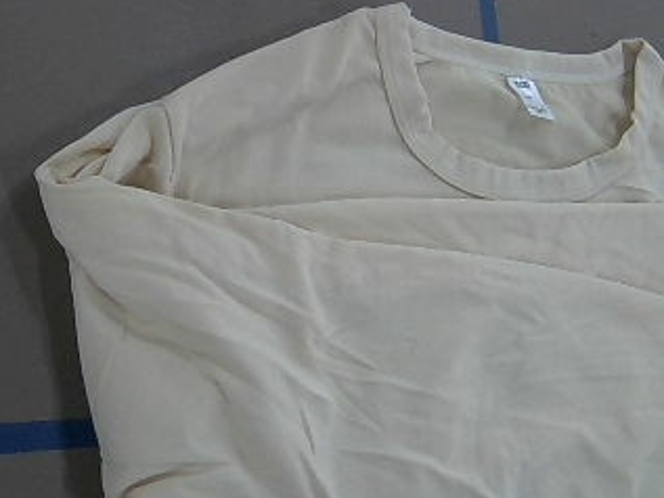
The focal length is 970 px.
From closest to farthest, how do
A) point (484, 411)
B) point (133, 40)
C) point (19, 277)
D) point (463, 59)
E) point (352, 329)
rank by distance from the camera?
point (19, 277) → point (133, 40) → point (352, 329) → point (484, 411) → point (463, 59)

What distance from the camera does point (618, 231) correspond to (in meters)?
0.503

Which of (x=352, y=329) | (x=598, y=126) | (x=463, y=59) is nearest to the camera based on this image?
(x=352, y=329)

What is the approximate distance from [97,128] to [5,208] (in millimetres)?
45

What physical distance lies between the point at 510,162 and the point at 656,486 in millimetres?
167

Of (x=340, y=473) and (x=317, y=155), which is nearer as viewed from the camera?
(x=340, y=473)

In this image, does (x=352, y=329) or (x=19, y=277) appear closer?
(x=19, y=277)

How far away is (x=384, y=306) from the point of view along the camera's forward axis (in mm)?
418

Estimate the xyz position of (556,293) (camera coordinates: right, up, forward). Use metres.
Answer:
(0.104, -0.021, 0.471)

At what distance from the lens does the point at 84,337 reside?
1.118 ft

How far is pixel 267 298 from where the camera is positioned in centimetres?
38.1

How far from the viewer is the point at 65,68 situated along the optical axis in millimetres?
360

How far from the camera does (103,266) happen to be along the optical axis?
344 millimetres

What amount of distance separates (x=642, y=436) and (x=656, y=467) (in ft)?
0.055

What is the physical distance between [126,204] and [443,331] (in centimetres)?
15.7

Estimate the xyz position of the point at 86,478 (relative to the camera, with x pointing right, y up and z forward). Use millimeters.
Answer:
(-86, -80, 341)

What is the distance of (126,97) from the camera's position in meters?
0.373

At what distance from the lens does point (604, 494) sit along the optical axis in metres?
0.466

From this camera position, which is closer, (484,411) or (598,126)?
(484,411)

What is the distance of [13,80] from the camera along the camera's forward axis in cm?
34.8

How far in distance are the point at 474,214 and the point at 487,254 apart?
19mm

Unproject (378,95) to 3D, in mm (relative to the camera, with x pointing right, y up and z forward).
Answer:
(20, 69, 433)
